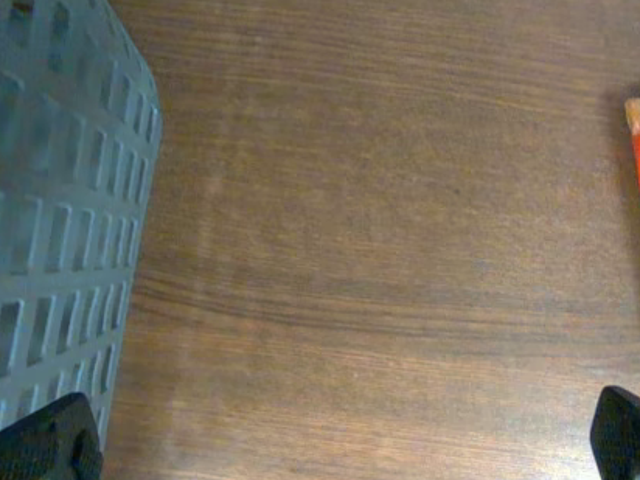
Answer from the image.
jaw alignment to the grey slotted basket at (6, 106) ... left 0.120 meters, up 0.037 meters
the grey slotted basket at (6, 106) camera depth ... 0.176 meters
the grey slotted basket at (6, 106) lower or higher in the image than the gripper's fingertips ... higher
